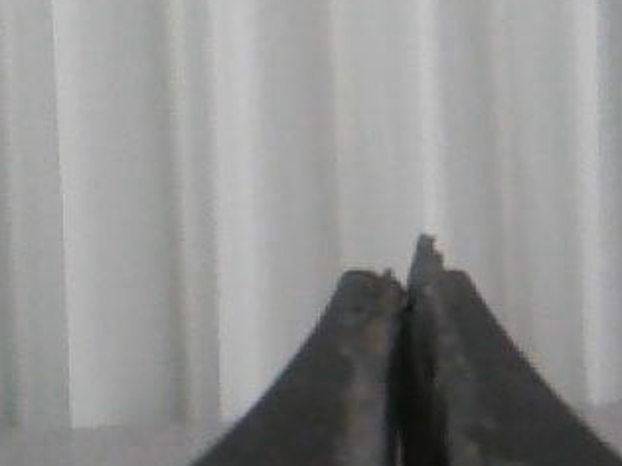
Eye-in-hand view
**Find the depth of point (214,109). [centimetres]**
81.4

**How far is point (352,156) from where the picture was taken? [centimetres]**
81.3

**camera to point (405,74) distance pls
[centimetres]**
79.0

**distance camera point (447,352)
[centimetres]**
9.9

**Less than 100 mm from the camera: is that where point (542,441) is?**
yes

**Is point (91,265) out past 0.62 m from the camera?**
yes

